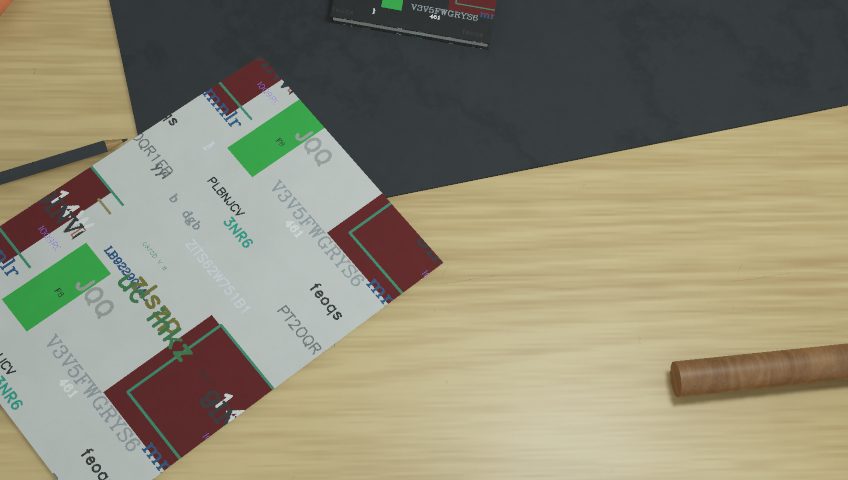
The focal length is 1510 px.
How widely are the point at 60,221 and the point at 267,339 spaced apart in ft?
0.551

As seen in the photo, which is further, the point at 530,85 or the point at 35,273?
the point at 530,85

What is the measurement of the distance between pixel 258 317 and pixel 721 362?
31.7 centimetres

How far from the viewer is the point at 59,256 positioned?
1039mm

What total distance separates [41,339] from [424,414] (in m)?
0.262

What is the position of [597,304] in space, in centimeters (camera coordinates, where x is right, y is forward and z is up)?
(12.2, 106.3, -4.5)

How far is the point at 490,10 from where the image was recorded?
3.738 feet

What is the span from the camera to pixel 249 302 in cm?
103.8

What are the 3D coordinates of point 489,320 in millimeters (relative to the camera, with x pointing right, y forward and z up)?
(46, 1051, -56)

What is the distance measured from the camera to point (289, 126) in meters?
1.095

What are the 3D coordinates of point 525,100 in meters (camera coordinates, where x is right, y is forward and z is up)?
(0.075, 1.121, 0.104)

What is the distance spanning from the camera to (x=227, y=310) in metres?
1.034

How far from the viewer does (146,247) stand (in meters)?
1.047

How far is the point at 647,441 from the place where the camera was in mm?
1026

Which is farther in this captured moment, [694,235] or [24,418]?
[694,235]

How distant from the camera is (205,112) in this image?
1.093 meters

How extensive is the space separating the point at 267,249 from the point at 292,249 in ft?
0.057

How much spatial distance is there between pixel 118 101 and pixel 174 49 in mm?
58

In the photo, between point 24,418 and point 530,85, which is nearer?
point 24,418

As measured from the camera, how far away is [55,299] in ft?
3.367

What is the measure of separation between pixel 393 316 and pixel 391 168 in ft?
0.371
